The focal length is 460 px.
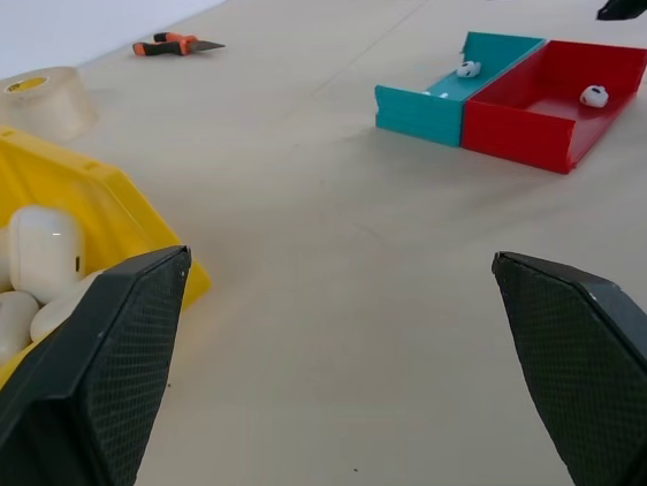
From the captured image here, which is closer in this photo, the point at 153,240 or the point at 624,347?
the point at 624,347

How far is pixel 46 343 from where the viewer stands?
0.062 meters

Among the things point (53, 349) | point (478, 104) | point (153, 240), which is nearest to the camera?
point (53, 349)

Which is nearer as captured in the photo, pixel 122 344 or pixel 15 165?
pixel 122 344

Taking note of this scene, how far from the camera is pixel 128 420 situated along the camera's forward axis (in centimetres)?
6.7

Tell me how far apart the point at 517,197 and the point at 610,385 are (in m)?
0.268

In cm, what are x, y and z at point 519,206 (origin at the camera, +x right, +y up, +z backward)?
(13.1, 2.4, -30.4)

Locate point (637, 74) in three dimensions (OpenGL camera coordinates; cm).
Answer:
(25.7, 13.9, -37.1)

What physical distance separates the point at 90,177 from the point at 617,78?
41.0cm

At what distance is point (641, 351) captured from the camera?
0.063 m

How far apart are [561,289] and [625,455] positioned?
2.6 cm

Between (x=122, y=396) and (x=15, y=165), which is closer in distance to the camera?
(x=122, y=396)

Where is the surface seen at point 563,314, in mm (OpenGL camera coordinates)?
(41, -12, -77)

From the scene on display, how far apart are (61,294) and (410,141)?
28.7 cm

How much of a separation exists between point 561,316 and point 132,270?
0.247 ft

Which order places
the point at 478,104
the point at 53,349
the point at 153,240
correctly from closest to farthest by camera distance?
the point at 53,349 < the point at 153,240 < the point at 478,104

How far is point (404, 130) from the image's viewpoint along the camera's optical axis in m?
0.388

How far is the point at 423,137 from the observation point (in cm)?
38.0

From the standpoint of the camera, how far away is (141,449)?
0.073 m

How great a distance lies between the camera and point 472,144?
354 millimetres

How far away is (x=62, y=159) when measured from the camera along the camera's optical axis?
0.767 ft

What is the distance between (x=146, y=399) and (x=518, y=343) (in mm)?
74

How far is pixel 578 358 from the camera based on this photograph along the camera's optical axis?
7.3 centimetres
